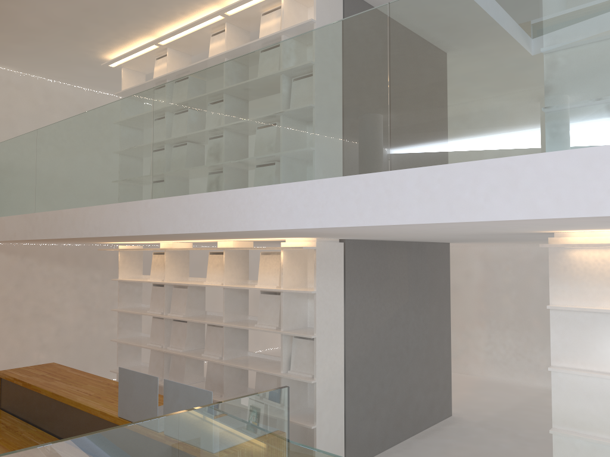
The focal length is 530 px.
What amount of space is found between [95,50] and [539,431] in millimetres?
5961

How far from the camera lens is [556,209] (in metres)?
1.74

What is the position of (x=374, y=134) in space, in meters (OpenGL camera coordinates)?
(0.31, 0.42, -2.35)

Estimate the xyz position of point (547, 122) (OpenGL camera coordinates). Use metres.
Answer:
(0.86, 0.38, -1.87)

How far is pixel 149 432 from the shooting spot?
2112mm

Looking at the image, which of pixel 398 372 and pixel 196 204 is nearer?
pixel 196 204

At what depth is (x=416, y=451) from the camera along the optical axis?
4.57 meters

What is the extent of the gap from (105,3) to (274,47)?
8.61 feet

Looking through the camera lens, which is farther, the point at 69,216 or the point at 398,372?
the point at 398,372

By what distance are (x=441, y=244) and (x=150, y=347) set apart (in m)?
3.13

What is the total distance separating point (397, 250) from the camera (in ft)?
15.8

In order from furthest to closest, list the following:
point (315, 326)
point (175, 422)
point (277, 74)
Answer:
point (315, 326)
point (277, 74)
point (175, 422)

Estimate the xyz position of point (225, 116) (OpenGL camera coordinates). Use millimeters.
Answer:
(-454, 641, -3016)

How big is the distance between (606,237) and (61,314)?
6142 millimetres

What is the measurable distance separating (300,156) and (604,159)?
1377mm

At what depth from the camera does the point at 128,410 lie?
3.46 meters

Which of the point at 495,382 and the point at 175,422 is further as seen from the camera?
the point at 495,382

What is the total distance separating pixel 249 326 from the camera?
437 centimetres

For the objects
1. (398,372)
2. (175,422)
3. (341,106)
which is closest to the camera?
(175,422)

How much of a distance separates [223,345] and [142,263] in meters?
1.91

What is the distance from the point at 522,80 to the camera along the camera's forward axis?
193 cm

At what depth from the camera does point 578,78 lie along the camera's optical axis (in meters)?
1.81

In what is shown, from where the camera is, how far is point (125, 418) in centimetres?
348
